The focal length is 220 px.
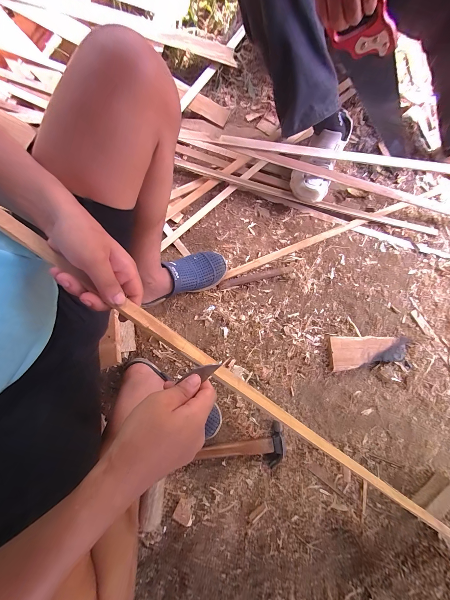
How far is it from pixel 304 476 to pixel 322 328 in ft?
1.163

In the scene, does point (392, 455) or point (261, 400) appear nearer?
point (261, 400)

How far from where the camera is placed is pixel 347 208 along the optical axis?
2.234 ft

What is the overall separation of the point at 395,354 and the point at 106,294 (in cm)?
67.6

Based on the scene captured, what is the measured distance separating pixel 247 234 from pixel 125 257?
464 mm

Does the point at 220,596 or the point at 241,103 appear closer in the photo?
the point at 220,596

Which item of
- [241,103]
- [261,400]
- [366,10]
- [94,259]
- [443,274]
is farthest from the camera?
[241,103]

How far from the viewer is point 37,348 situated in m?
0.302

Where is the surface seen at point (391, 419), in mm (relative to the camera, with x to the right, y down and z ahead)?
(414, 298, 559)

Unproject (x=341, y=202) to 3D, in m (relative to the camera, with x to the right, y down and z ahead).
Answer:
(0.363, -0.302, 0.696)

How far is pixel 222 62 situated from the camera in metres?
0.706

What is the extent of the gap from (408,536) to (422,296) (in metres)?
0.571

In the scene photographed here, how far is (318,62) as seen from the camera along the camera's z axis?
1.680 feet

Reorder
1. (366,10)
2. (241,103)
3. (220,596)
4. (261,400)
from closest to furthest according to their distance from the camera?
(261,400)
(366,10)
(220,596)
(241,103)

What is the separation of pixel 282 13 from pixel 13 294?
684 millimetres

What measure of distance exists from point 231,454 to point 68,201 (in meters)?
0.562

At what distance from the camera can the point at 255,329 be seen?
60.1 centimetres

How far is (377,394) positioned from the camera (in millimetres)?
572

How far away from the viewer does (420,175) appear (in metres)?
0.723

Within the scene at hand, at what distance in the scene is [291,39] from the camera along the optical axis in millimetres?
474

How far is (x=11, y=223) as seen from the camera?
0.236 meters

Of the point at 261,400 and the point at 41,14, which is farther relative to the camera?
the point at 41,14

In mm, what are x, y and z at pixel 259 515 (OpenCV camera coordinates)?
(78, 485, 505)
